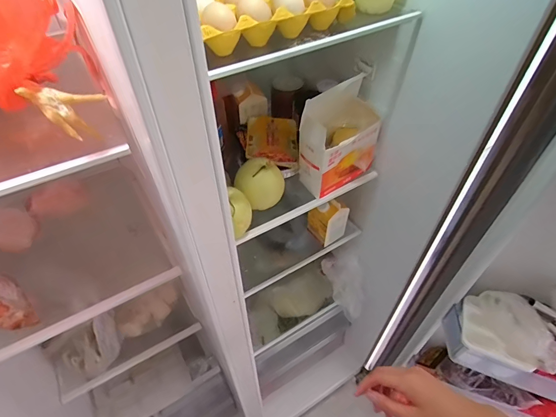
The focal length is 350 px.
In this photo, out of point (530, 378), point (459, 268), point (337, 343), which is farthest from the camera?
point (337, 343)

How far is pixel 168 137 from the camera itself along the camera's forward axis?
24.8 centimetres

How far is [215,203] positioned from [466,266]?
1063mm

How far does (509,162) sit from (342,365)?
0.972 metres

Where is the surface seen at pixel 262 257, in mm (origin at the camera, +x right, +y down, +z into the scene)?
(-47, 151, 1083)

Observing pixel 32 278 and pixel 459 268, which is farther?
pixel 459 268

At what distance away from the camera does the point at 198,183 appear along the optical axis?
0.291 metres

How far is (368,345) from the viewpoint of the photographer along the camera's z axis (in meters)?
1.289

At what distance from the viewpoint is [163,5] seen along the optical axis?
19.3 cm

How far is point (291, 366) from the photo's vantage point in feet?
4.130

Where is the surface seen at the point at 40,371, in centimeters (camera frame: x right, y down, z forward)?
(-42.8, 29.3, 63.2)

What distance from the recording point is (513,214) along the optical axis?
0.879 m

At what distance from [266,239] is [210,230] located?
2.431 feet

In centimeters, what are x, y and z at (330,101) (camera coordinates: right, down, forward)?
(10.0, -20.3, 66.5)

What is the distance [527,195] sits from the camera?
0.796m

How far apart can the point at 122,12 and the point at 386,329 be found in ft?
4.167

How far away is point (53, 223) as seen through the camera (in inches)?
22.96

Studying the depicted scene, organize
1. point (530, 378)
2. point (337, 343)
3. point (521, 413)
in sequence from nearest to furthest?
point (530, 378)
point (521, 413)
point (337, 343)

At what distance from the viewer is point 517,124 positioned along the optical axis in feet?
1.886

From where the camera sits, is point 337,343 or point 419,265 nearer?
point 419,265

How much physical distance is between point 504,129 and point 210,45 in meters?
0.508

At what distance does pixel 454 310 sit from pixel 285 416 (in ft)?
2.892

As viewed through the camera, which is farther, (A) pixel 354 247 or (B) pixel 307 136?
(A) pixel 354 247
